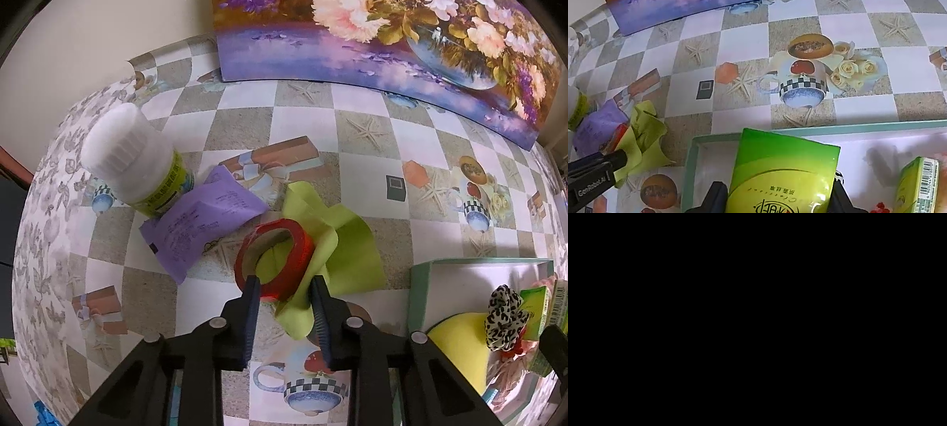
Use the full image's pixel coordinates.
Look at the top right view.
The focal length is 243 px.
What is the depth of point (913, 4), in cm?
27.9
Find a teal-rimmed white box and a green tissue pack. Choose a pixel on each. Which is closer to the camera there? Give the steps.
Teal-rimmed white box: pixel (888, 127), depth: about 20.4 cm
Green tissue pack: pixel (781, 196), depth: about 10.3 cm
Depths: 10.3 < 20.4
Answer: green tissue pack
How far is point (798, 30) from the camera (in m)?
0.290
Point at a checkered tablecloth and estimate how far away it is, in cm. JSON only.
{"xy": [888, 82], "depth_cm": 24.3}
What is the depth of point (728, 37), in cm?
30.7
